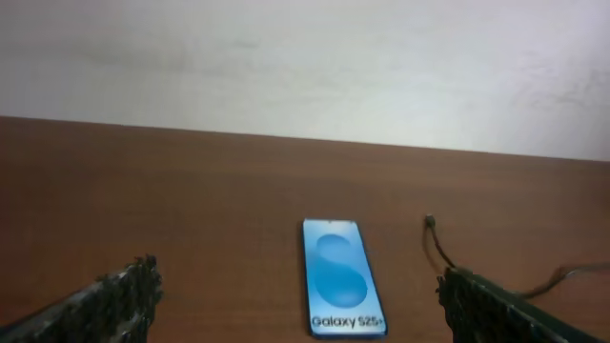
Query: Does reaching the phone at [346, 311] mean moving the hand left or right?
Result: Going by the photo, right.
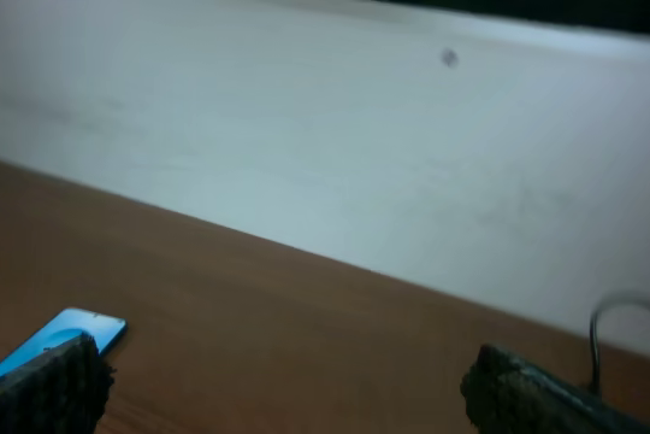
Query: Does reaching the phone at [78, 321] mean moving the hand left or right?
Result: Going by the photo, left.
